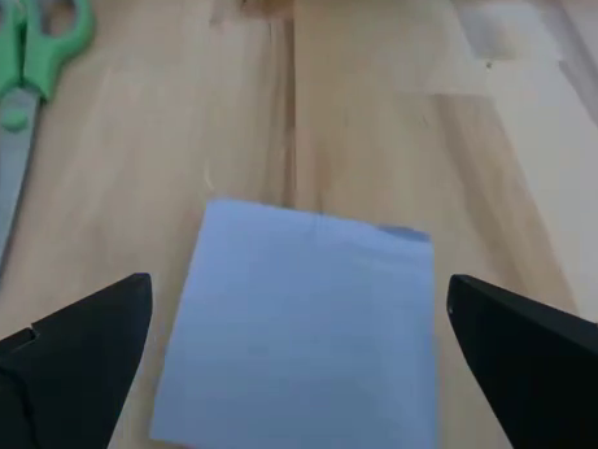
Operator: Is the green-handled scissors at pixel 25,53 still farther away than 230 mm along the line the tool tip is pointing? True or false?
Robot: False
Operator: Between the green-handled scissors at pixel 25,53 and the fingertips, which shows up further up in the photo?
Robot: The green-handled scissors at pixel 25,53
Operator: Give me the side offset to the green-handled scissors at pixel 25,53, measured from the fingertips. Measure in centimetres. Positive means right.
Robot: -13.0
